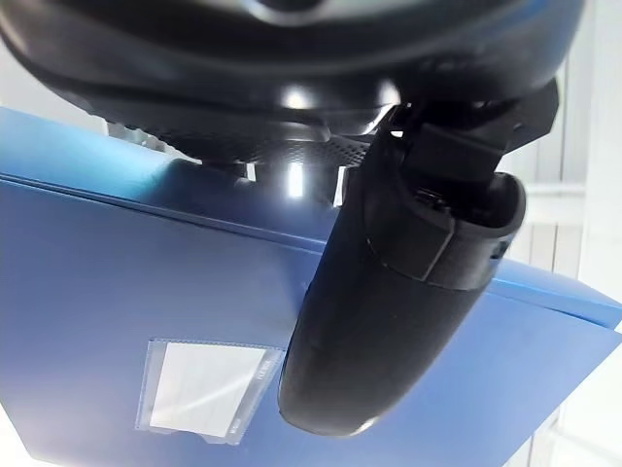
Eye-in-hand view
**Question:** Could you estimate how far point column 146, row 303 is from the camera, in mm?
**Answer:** 108 mm

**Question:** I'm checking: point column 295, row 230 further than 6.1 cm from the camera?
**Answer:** yes

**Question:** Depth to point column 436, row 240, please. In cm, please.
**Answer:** 4.9 cm

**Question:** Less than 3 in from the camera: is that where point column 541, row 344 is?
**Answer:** no

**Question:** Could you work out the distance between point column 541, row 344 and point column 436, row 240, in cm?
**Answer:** 13.9 cm

